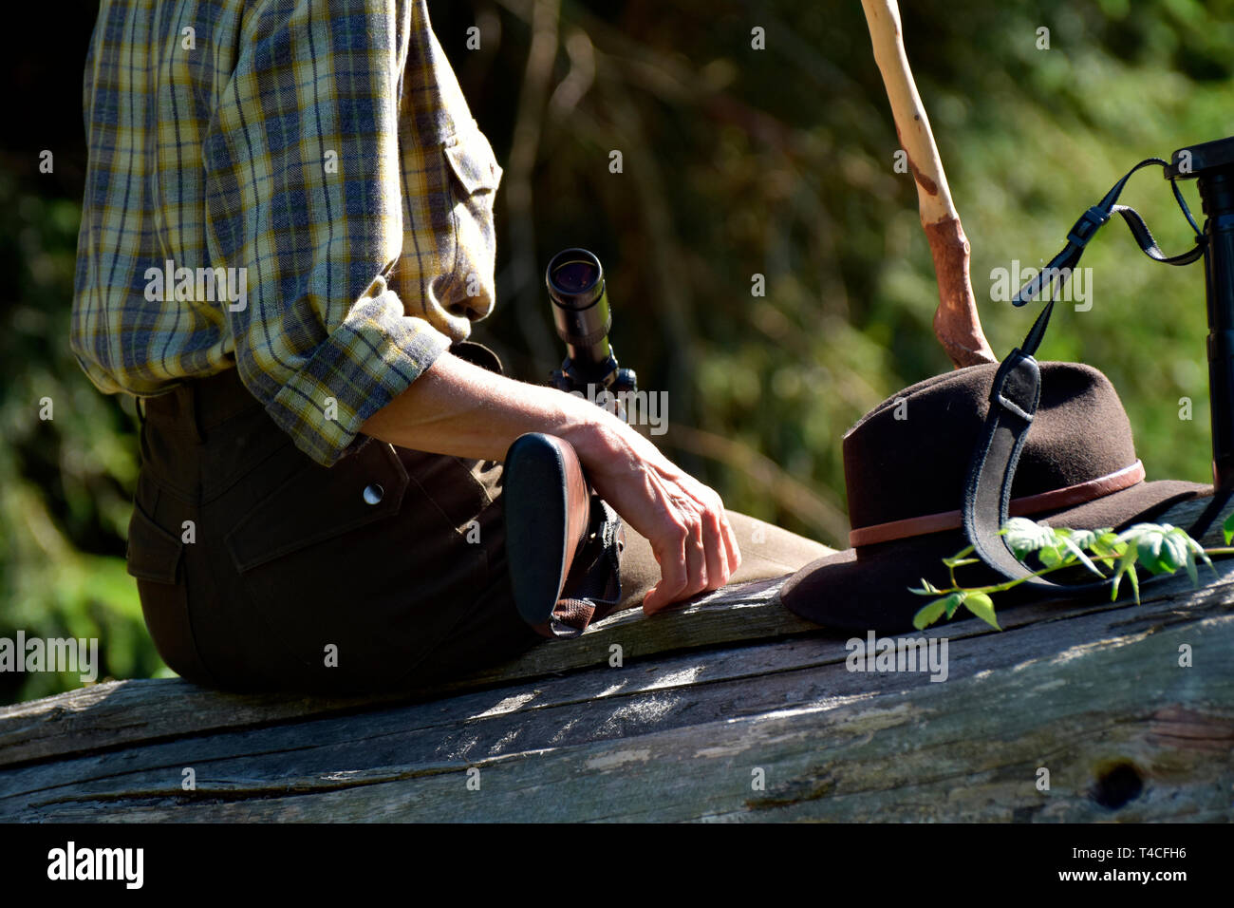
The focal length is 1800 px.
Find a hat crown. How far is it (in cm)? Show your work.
Pixel: (950, 428)
Opposite edges: (844, 466), (1126, 414)
Apparent span = sqrt((1126 - 844)^2 + (466 - 414)^2) = 287 px
True span: about 19.2 cm
Distance = focal length * true span / apparent span = 1800 * 19.2 / 287 = 120.4 cm
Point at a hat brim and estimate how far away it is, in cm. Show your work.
Pixel: (921, 558)
Opposite edges: (791, 609), (1209, 487)
Apparent span = sqrt((1209 - 791)^2 + (609 - 487)^2) = 435 px
True span: about 29.0 cm
Distance = focal length * true span / apparent span = 1800 * 29.0 / 435 = 120.0 cm
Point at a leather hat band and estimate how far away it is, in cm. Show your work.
Pixel: (1015, 510)
Opposite edges: (850, 540), (1143, 479)
Apparent span = sqrt((1143 - 850)^2 + (540 - 479)^2) = 299 px
True span: about 20.0 cm
Distance = focal length * true span / apparent span = 1800 * 20.0 / 299 = 120.4 cm
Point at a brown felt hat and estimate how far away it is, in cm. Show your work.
Pixel: (936, 473)
Opposite edges: (780, 592), (1124, 418)
Apparent span = sqrt((1124 - 780)^2 + (592 - 418)^2) = 386 px
True span: about 25.8 cm
Distance = focal length * true span / apparent span = 1800 * 25.8 / 386 = 120.3 cm
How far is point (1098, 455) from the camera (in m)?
1.20
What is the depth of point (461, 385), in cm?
119.0
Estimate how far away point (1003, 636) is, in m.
1.14
